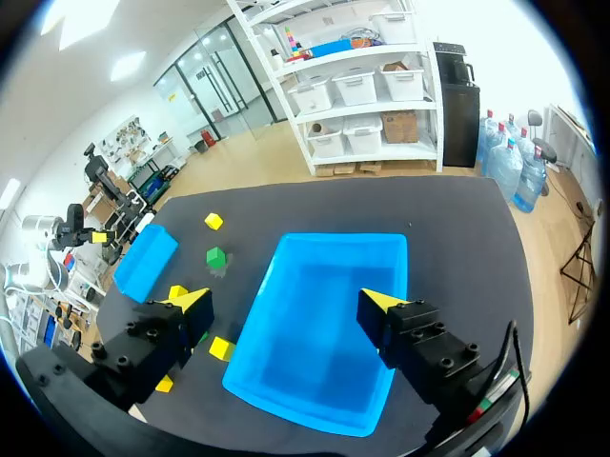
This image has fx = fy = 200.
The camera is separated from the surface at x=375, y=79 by 3.7 ft.
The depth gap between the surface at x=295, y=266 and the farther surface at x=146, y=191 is 9.3 ft.
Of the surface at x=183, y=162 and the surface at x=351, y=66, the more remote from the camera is the surface at x=183, y=162.
